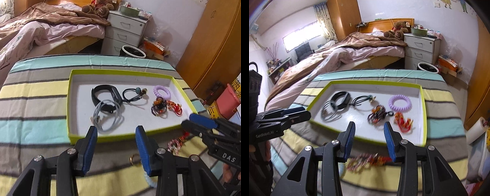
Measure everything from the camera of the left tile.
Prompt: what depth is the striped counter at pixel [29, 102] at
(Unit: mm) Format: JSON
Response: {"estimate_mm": 180}

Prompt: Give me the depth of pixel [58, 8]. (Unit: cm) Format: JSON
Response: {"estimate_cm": 107.1}

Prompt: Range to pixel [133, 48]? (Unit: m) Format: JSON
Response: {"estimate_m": 1.139}

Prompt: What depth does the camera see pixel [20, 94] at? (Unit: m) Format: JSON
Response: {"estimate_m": 0.182}

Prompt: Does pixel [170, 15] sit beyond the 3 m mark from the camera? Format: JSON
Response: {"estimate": false}

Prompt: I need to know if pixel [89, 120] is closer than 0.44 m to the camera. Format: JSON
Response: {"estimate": true}

